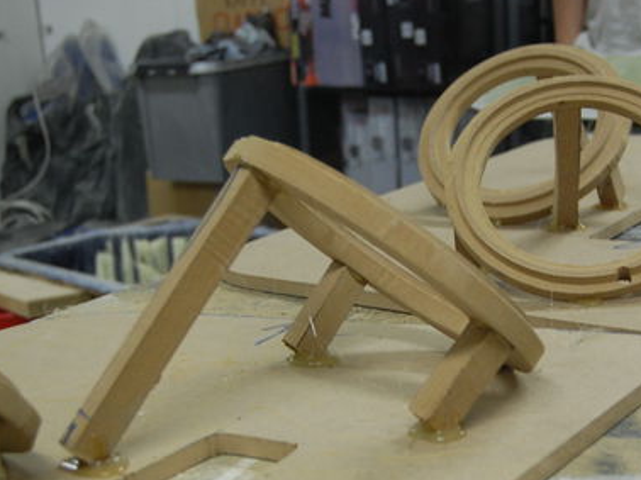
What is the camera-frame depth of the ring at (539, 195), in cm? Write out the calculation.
Opposite edges: (421, 133), (630, 133)
Real size parallel to the image plane ≈ 18.8 cm
Size in the image = 630 - 421 = 209 px
Focal length ≈ 1260 px
Depth = focal length * real size / size in the image = 1260 * 18.8 / 209 = 113.3 cm
